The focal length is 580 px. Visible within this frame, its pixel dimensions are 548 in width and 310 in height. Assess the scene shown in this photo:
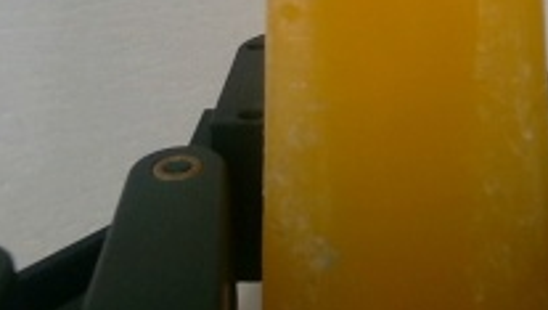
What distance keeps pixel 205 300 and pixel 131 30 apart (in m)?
0.088

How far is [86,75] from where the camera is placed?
0.437ft

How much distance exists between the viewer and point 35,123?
13.4 cm

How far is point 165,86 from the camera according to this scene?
132 millimetres

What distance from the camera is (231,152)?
0.086 metres

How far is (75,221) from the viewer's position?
13.2cm

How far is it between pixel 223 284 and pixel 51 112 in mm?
86

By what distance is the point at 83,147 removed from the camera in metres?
0.133

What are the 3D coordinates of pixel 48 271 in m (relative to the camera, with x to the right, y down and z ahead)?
(-0.027, 0.014, 0.076)

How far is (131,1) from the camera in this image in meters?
0.133

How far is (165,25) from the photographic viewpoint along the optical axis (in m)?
0.132

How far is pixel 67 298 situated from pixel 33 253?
0.203 ft

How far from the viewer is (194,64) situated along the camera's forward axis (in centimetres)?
13.1

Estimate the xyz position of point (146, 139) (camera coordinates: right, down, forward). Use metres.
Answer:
(-0.028, -0.004, 0.132)

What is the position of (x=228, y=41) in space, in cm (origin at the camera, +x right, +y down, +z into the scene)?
(-1.0, -2.6, 13.1)

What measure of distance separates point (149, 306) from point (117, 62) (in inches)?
3.31
